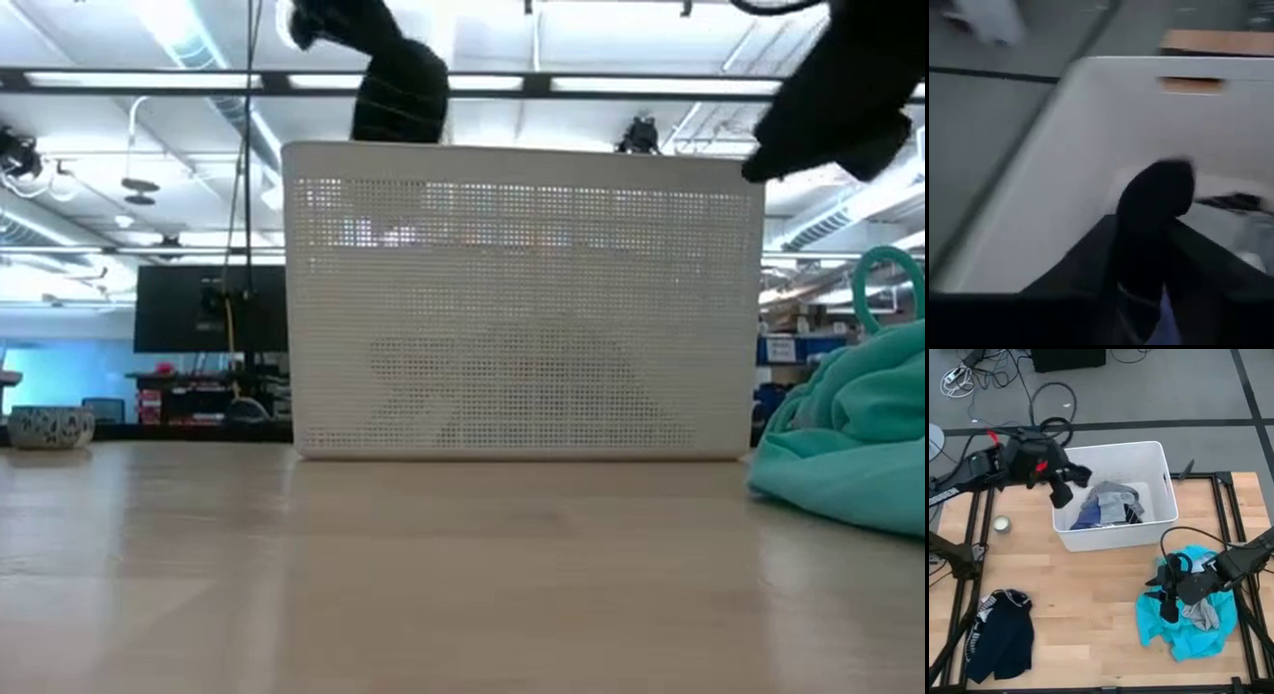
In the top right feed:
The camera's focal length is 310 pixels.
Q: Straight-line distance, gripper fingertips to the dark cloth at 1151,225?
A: 1.4 centimetres
